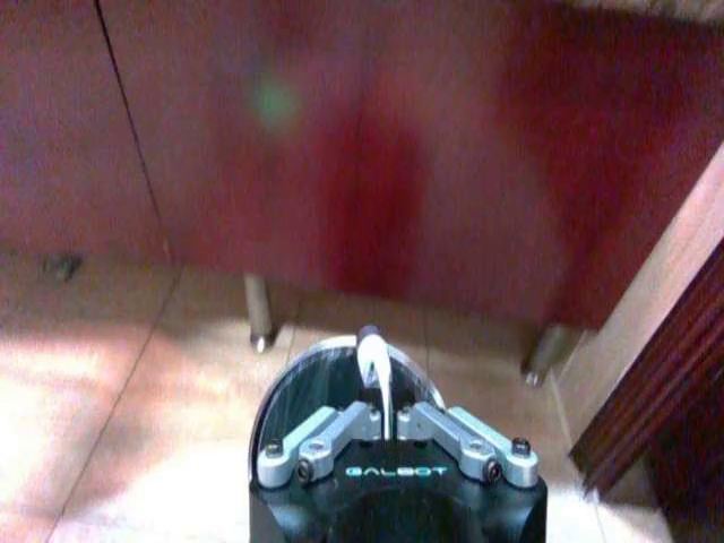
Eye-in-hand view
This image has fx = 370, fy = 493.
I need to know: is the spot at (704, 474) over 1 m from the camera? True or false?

False.

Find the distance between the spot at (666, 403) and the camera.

0.499 m.

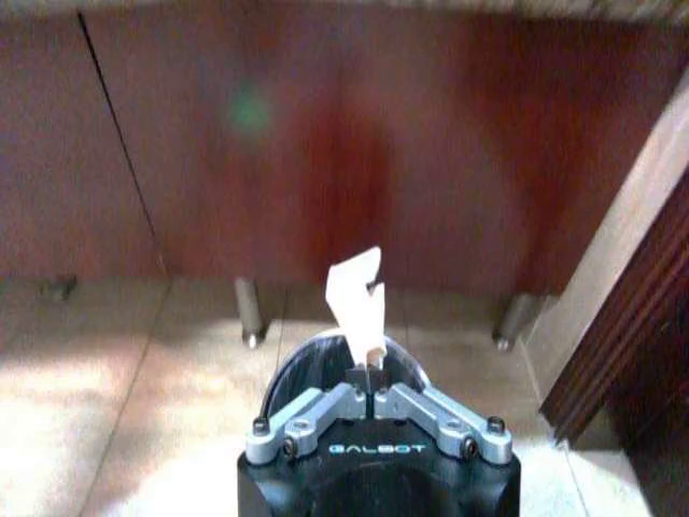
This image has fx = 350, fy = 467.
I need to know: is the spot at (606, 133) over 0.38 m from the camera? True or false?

True.

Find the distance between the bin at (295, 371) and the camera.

0.488 m.

